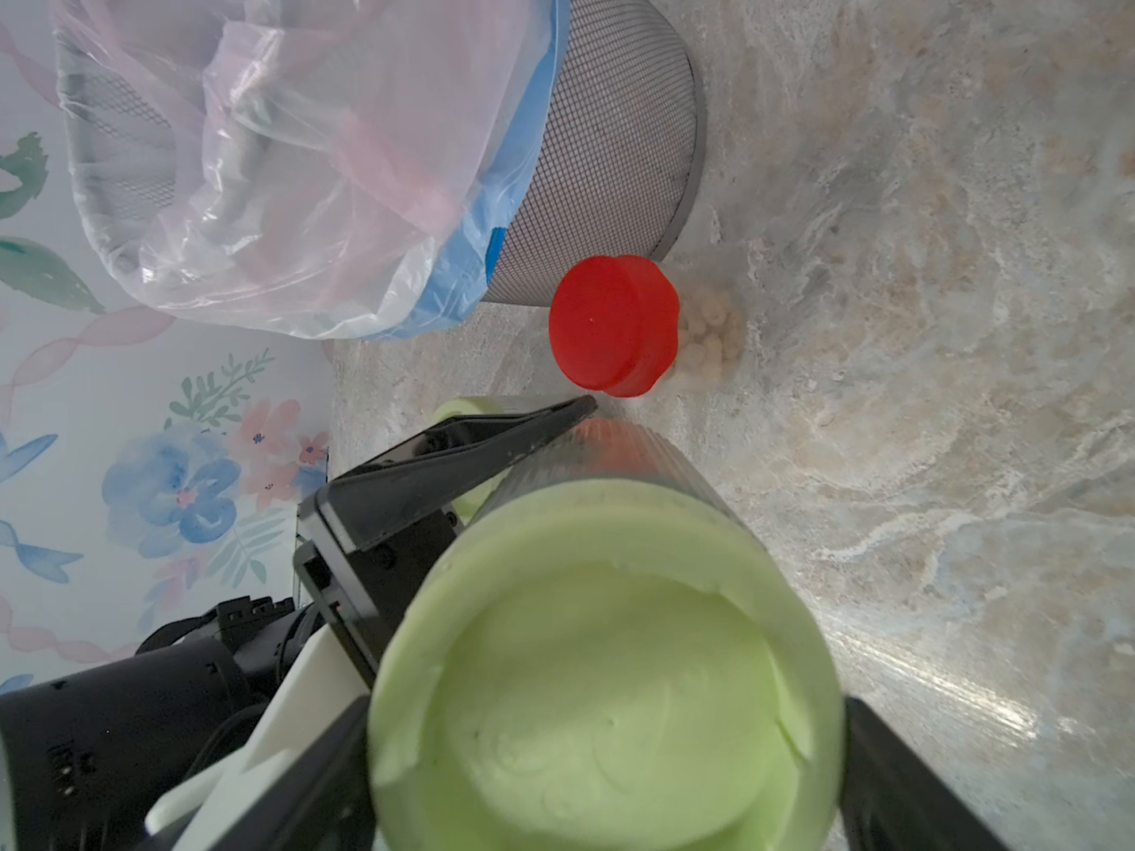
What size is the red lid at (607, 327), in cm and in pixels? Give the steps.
True size ≈ 7.1 cm
Opposite edges: (549, 327), (677, 327)
Apparent size = 677 - 549 = 128 px
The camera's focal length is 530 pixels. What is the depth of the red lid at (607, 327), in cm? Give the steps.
Distance from the camera = focal length * true size / apparent size = 530 * 7.1 / 128 = 29.4 cm
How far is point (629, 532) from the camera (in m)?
0.08
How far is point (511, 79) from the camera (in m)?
0.21
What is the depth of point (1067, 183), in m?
0.26
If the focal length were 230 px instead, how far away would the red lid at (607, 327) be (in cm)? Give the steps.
Distance from the camera = focal length * true size / apparent size = 230 * 7.1 / 128 = 12.8 cm
